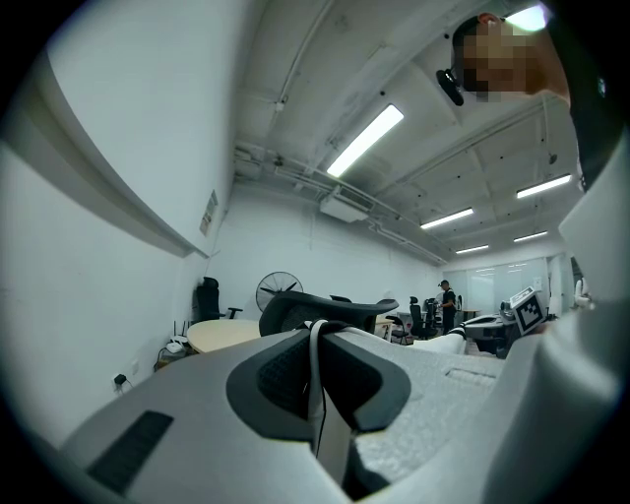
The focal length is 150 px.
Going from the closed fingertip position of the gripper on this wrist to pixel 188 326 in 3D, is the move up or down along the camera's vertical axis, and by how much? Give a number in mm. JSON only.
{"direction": "down", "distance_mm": 903}

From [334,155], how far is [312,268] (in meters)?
2.181

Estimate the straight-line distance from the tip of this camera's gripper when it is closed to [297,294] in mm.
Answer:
160

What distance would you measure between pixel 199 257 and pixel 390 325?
343.4 cm

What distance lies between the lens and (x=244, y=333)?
45.58 inches

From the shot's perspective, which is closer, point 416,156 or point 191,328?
point 191,328

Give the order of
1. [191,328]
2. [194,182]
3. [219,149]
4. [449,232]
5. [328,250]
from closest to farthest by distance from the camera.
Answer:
1. [191,328]
2. [194,182]
3. [219,149]
4. [328,250]
5. [449,232]

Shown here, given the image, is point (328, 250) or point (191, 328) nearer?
point (191, 328)

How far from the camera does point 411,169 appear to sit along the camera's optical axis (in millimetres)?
2383

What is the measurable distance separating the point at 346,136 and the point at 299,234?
1.977 m

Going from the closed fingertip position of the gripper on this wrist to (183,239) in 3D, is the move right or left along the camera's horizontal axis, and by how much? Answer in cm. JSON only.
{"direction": "left", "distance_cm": 131.2}

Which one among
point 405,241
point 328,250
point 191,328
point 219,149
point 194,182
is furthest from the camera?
point 405,241

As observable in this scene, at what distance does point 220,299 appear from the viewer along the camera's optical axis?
7.040 ft

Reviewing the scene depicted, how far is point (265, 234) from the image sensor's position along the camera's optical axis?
8.928ft

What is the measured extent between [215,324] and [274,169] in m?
2.581

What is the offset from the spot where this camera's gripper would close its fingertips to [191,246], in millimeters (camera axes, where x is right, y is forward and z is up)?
(-1454, 1333, 126)

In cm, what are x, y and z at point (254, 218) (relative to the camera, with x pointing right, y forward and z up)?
(-116.0, 267.6, 66.3)

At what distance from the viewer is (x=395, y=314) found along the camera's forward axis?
12.448ft

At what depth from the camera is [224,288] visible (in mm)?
2211

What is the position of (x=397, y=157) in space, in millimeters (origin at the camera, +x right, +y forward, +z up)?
(1481, 2234, 1725)

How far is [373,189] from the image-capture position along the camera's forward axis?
3.088 m

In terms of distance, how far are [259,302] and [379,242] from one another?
3531 millimetres

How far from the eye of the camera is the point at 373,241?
13.216 feet

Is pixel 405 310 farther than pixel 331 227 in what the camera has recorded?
Yes

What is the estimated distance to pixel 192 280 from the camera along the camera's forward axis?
164.1 centimetres

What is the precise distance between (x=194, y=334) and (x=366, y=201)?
3295 millimetres

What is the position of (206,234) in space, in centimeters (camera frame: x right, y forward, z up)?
(-149.2, 176.2, 24.7)
